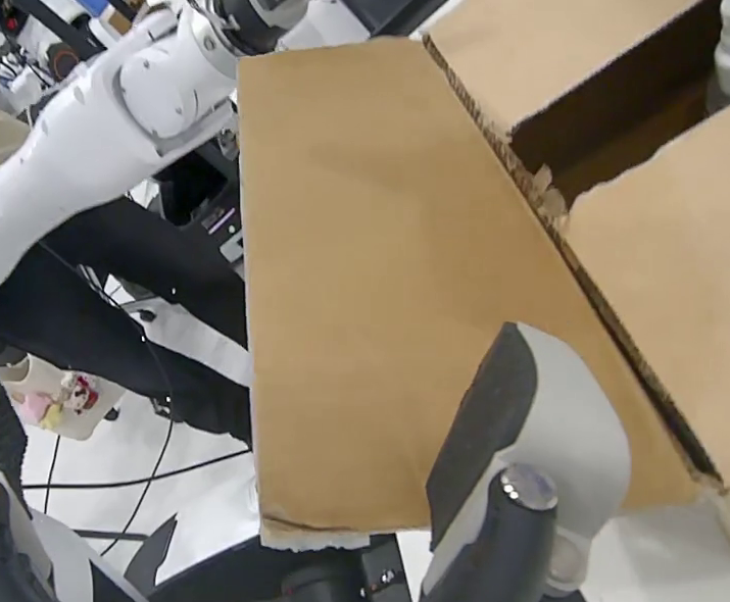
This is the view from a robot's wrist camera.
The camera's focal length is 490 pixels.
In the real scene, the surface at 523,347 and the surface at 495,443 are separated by 2.1 cm, point to point.
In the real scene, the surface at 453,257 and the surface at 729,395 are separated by 9.2 cm, point to point.
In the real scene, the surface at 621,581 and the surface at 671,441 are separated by 16.4 cm, point to point.
